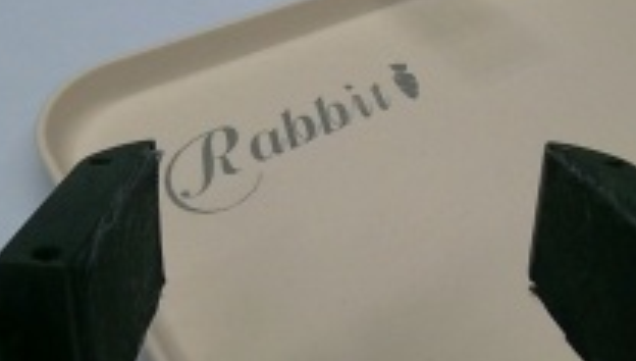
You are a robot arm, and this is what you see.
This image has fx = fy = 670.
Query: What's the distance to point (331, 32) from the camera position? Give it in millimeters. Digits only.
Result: 256
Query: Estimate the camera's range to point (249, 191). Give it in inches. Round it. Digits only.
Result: 8
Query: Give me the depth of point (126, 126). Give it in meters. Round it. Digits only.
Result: 0.21
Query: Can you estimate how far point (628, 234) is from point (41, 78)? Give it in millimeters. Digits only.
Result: 208
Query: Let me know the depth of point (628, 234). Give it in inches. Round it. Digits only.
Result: 3
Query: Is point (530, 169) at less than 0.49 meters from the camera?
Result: Yes
